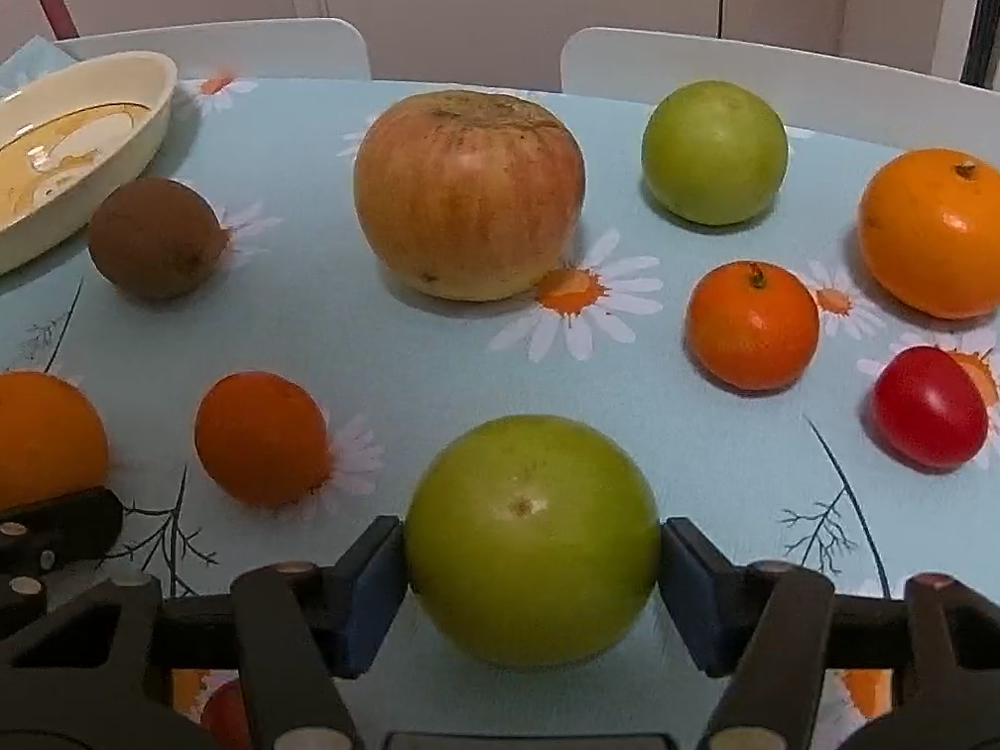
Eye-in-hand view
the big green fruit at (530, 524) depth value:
116 mm
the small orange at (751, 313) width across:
38 mm
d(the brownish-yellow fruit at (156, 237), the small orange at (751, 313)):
199 mm
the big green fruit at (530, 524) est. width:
44 mm
